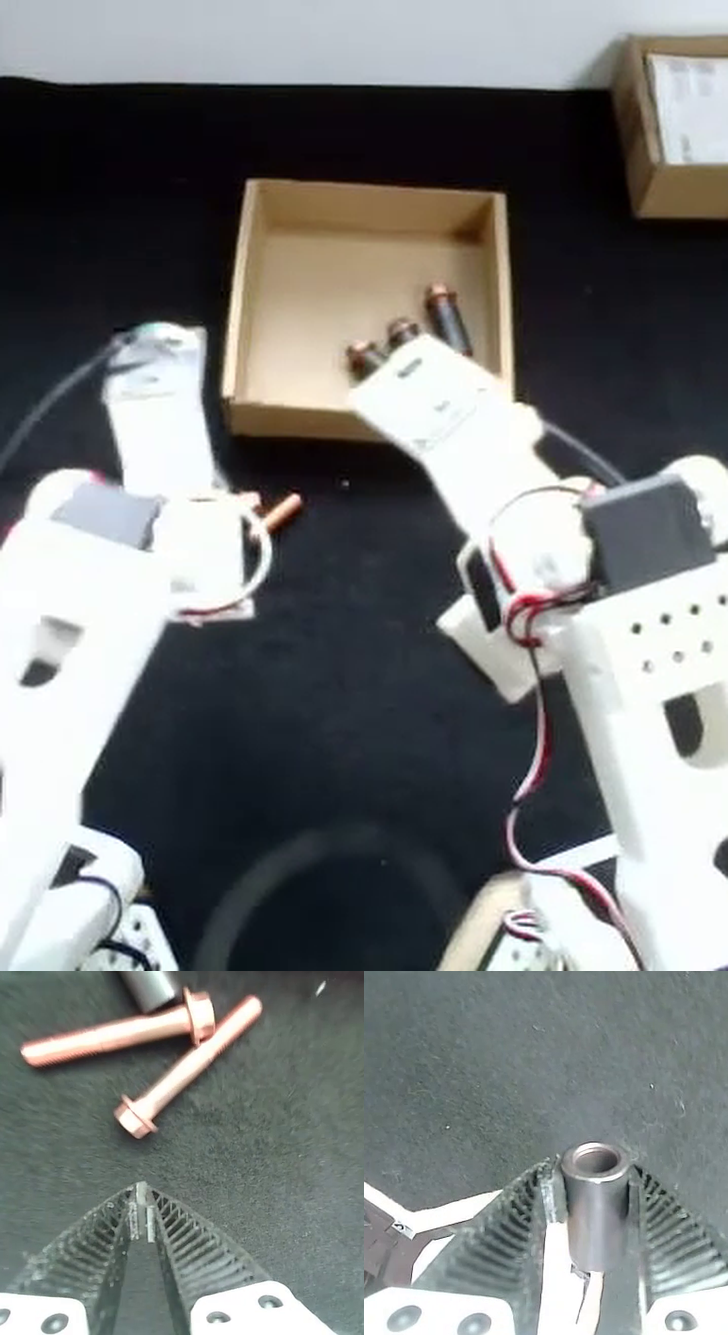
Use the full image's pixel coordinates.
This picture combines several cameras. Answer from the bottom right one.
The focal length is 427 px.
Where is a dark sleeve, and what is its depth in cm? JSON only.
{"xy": [596, 1211], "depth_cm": 12.2}
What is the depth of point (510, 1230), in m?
0.098
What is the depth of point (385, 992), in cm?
22.7
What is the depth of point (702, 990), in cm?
23.5
